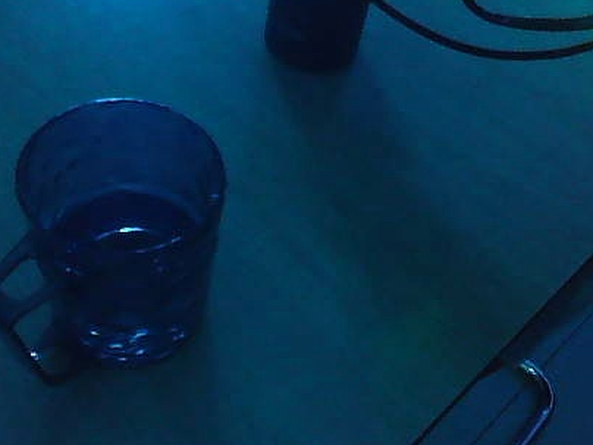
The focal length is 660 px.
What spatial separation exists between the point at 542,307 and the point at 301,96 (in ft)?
0.62

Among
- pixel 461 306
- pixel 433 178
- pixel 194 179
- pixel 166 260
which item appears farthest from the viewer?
pixel 433 178

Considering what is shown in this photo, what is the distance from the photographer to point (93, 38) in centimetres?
43.1

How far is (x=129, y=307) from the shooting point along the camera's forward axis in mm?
259

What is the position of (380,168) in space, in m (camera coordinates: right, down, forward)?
(0.050, -0.032, 0.400)

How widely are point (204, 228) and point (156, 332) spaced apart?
64mm

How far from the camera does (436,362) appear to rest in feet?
1.08

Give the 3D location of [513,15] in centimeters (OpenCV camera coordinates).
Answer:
(16.1, -15.5, 51.1)

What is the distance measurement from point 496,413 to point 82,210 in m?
1.05

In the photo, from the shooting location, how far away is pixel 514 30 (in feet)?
1.64

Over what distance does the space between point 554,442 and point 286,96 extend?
99.0 centimetres

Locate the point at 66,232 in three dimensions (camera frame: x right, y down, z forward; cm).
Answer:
(-10.3, 0.5, 29.4)

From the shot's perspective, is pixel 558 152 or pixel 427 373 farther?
pixel 558 152

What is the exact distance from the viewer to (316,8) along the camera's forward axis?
1.310ft

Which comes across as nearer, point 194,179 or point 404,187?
point 194,179

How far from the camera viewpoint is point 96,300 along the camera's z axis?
0.25 m

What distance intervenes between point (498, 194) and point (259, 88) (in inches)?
6.32

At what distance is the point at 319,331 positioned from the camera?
0.33 metres

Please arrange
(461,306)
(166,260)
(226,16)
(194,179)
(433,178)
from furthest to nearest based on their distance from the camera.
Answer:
(226,16)
(433,178)
(461,306)
(194,179)
(166,260)

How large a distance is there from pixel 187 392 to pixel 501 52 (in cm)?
32.7

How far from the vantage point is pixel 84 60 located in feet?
1.37

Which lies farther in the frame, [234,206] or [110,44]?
[110,44]

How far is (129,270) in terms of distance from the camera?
9.45 inches
